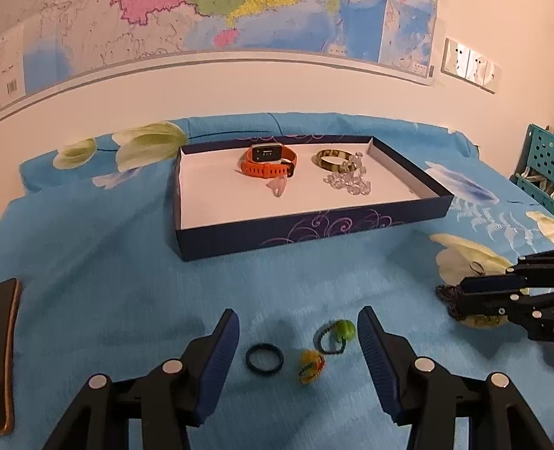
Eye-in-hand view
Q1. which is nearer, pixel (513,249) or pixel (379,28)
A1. Pixel (513,249)

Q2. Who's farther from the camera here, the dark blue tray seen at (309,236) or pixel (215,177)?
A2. Pixel (215,177)

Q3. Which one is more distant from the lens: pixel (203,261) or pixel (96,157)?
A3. Pixel (96,157)

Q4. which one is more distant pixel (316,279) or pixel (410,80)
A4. Pixel (410,80)

